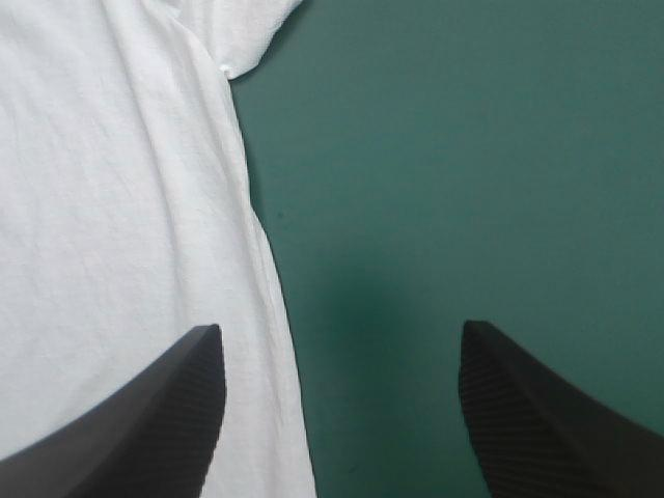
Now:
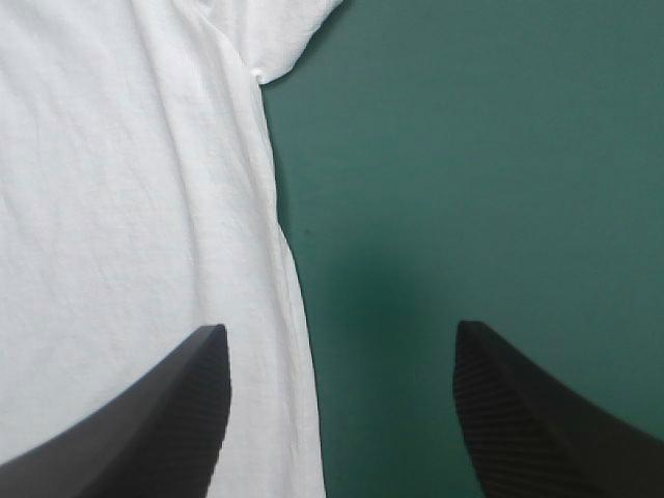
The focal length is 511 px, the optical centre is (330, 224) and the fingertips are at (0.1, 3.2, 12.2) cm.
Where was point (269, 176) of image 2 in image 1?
[240, 161]
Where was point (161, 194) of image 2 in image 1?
[138, 186]
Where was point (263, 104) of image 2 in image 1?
[232, 97]
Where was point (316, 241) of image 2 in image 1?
[289, 221]
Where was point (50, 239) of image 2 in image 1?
[31, 234]
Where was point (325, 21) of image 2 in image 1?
[287, 19]
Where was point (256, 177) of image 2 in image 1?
[228, 163]
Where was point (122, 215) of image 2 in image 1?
[102, 207]
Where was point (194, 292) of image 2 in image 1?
[174, 278]
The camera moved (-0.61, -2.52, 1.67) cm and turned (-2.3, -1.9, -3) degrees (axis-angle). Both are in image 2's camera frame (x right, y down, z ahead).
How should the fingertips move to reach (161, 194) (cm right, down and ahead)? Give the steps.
Match in image 1: (138, 186)
Lens distortion: small
Without the rotation = (138, 186) rotated by (2.3, 1.9, 3) degrees = (159, 156)
Parallax in y = 156 - 194 = -38 px
Pixels from centre = 156 - 224 = -68 px
Depth = (focal length × move down - pixels from centre × move ahead) / parallax = (511 × (-2.52) - (-68) × 1.67) / (-38) = (-1287.72 - (-113.56)) / (-38) = -1174.16 / (-38) = 30.9 cm
Right of the camera = (x - centre x) × depth / focal length = (161 - 330) × 30.9 / 511 = -10.2 cm
Down from the camera = (y - centre y) × depth / focal length = (194 - 224) × 30.9 / 511 = -1.8 cm
Offset = (right, down, depth) - fingertips = (-10.2, -1.8, 30.9) - (0.1, 3.2, 12.2) = (-10.3, -5.0, 18.7) cm
Is that point where the fingertips would close? no
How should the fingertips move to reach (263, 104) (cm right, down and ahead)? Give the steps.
Match in image 1: (232, 97)
Lens distortion: small
Without the rotation = (232, 97) rotated by (2.3, 1.9, 3) degrees = (256, 71)
Parallax in y = 71 - 104 = -33 px
Pixels from centre = 71 - 224 = -153 px
Depth = (focal length × move down - pixels from centre × move ahead) / parallax = (511 × (-2.52) - (-153) × 1.67) / (-33) = (-1287.72 - (-255.51)) / (-33) = -1032.21 / (-33) = 31.3 cm
Right of the camera = (x - centre x) × depth / focal length = (263 - 330) × 31.3 / 511 = -4.1 cm
Down from the camera = (y - centre y) × depth / focal length = (104 - 224) × 31.3 / 511 = -7.4 cm
Offset = (right, down, depth) - fingertips = (-4.1, -7.4, 31.3) - (0.1, 3.2, 12.2) = (-4.2, -10.6, 19.1) cm
Is that point where the fingertips would close? no
